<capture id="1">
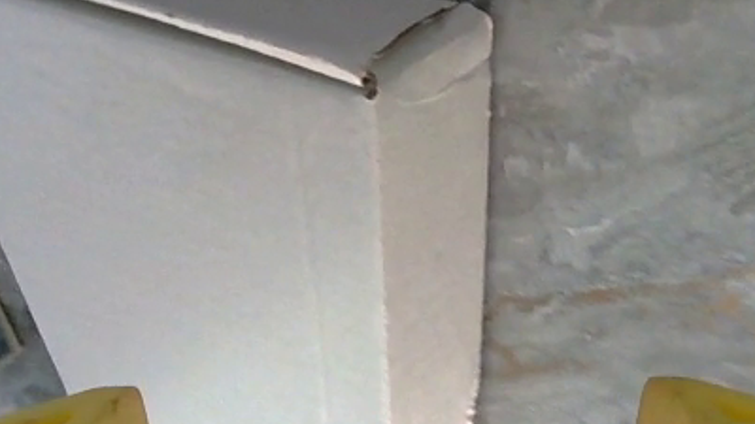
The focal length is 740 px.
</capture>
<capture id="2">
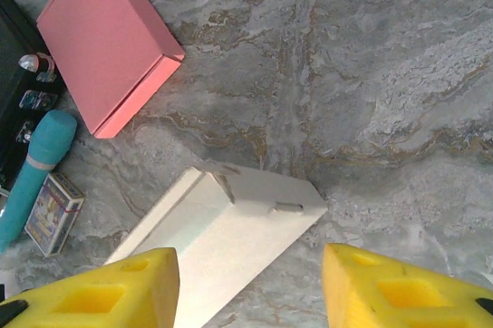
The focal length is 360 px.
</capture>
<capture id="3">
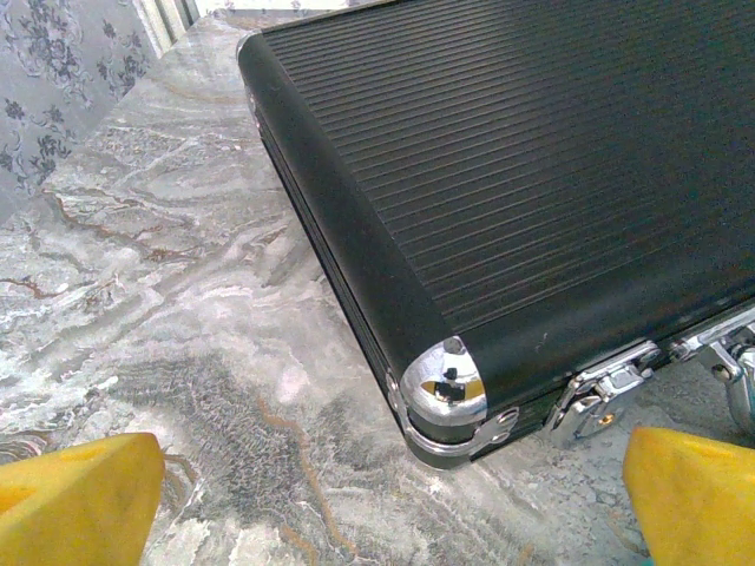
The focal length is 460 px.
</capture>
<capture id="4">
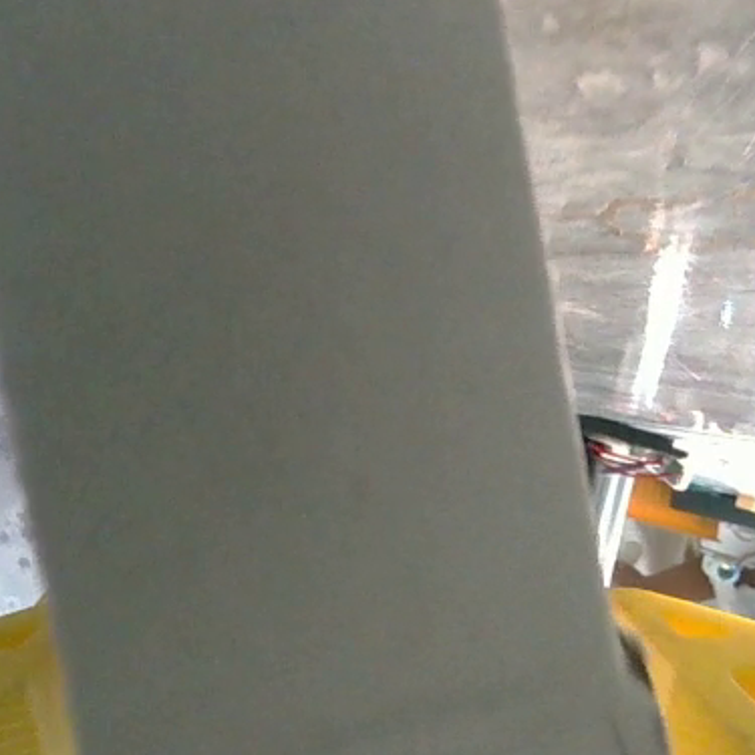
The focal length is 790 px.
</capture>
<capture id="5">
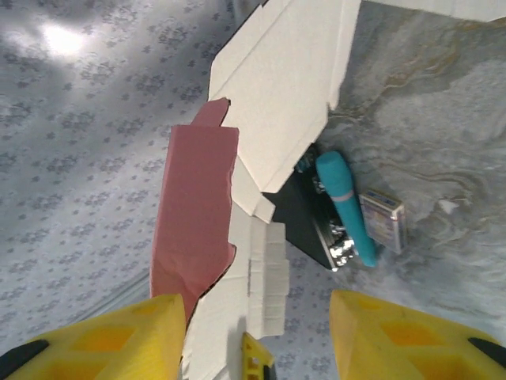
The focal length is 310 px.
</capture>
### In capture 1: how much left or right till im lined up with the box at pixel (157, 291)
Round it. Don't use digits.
Five centimetres left

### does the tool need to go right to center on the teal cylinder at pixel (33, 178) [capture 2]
No

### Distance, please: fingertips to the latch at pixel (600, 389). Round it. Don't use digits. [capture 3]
Six centimetres

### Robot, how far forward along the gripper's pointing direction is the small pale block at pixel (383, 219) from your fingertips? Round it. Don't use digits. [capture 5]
Thirty centimetres

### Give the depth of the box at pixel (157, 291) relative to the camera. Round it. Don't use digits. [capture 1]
Sixteen centimetres

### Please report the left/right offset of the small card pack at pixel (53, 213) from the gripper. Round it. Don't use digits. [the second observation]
Twenty-four centimetres left

